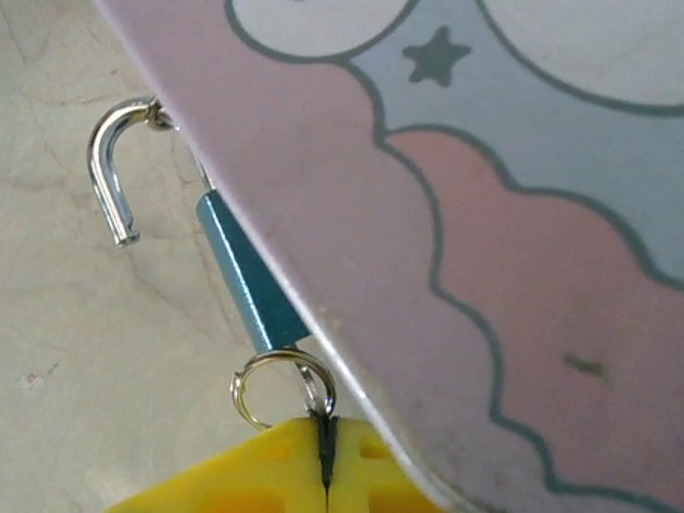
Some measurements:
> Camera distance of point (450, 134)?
Approximately 0.051 meters.
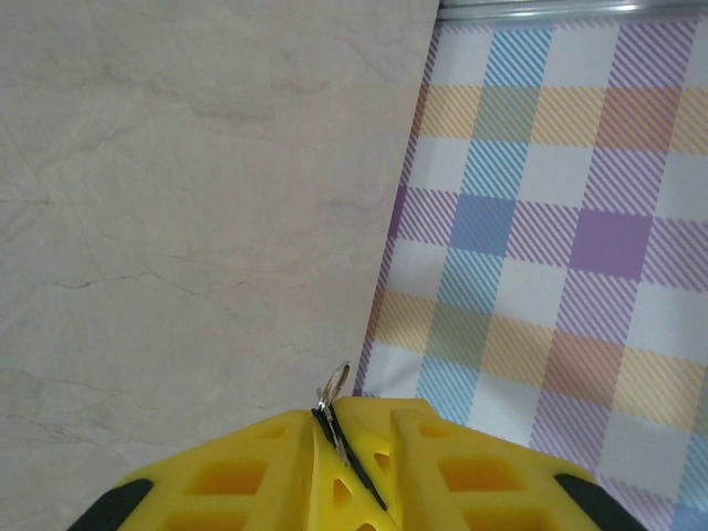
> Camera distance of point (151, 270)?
Approximately 0.300 meters.
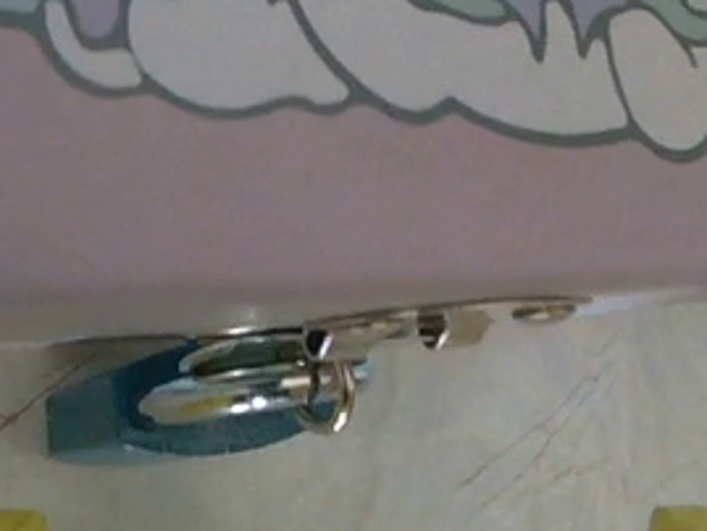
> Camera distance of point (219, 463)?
Approximately 0.131 meters.
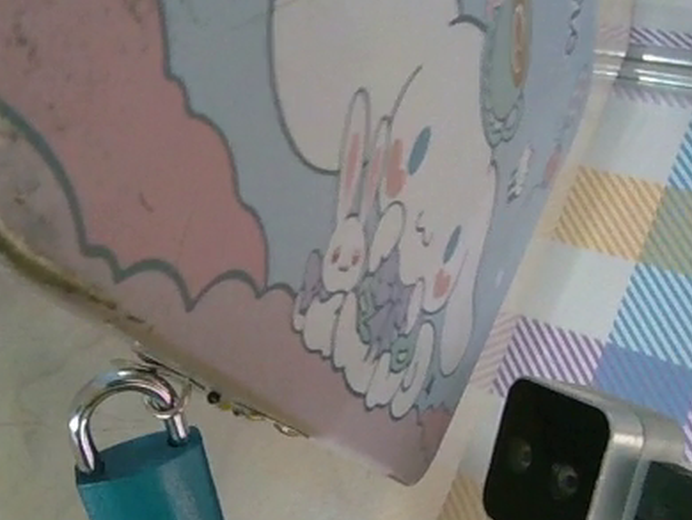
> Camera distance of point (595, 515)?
Approximately 0.164 meters.
